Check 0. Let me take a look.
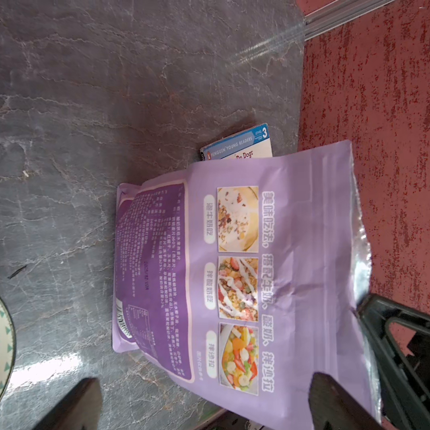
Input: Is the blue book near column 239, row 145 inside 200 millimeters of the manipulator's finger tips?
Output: Nope.
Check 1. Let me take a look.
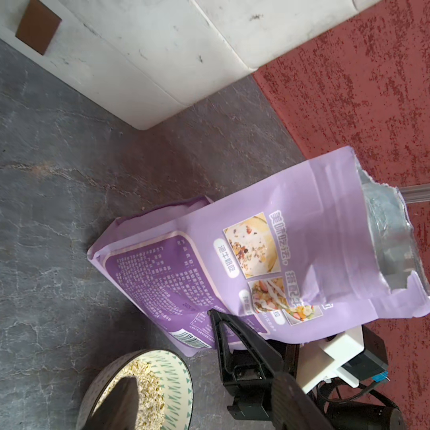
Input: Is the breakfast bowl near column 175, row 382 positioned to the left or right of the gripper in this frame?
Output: Left.
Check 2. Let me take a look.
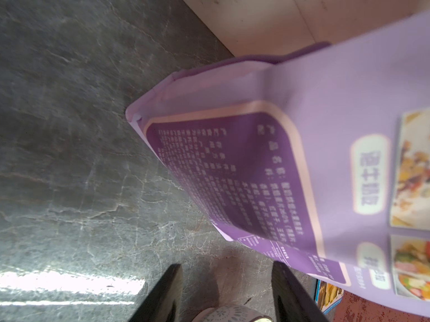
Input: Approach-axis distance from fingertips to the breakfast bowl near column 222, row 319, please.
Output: Around 33 millimeters.
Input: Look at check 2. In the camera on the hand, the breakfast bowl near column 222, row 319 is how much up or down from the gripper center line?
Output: 108 millimeters down.
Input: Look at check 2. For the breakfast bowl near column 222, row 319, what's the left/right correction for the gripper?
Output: 4 millimeters left.
